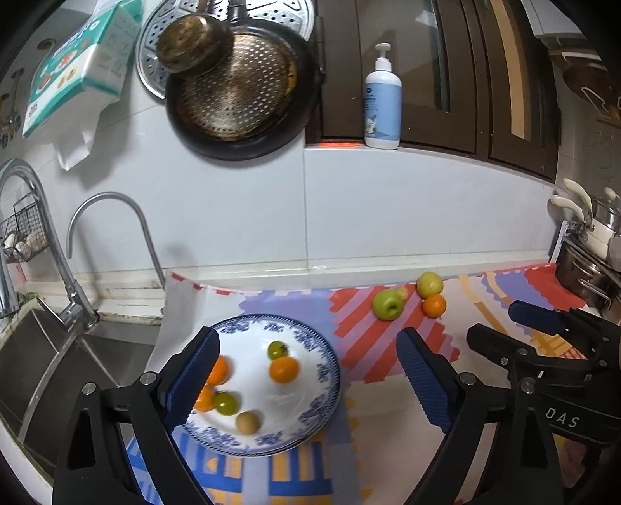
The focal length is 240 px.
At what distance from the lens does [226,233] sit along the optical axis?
378mm

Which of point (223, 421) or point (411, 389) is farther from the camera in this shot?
point (411, 389)

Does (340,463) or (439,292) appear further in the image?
(439,292)

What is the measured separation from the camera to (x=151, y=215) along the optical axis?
34.9 cm

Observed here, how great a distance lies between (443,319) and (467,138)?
0.369 m

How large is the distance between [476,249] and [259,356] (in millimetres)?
469

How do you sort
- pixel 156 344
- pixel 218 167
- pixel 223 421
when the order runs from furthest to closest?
pixel 218 167
pixel 156 344
pixel 223 421

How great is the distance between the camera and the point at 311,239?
15.46 inches

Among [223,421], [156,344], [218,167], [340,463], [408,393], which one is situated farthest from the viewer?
[218,167]

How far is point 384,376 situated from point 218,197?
0.351 meters

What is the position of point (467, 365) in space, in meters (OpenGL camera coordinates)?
(0.224, -0.143, -0.258)

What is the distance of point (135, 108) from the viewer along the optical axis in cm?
25.0

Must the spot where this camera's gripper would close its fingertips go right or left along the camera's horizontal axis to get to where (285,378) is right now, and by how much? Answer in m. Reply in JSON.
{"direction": "left", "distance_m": 0.026}

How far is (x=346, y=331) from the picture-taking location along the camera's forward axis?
0.342 metres

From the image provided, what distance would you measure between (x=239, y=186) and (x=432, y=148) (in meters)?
0.362

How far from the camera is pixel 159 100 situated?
0.253 metres

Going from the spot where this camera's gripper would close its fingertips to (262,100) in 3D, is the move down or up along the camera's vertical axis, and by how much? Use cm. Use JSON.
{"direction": "up", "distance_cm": 23.8}

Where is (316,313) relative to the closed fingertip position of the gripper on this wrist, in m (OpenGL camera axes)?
(0.014, -0.044, -0.248)

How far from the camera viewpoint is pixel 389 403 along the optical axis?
0.233m

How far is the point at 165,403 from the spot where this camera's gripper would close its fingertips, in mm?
86

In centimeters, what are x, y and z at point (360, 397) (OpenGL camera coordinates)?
(6.1, -15.7, -24.4)

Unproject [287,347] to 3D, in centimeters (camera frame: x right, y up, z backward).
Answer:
(-2.7, -10.7, -29.3)

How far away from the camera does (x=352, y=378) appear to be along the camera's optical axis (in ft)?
0.884

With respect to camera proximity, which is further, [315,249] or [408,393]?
[315,249]

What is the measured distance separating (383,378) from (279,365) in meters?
0.131

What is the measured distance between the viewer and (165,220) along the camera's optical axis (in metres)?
0.357

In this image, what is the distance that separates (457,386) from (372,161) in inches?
13.24
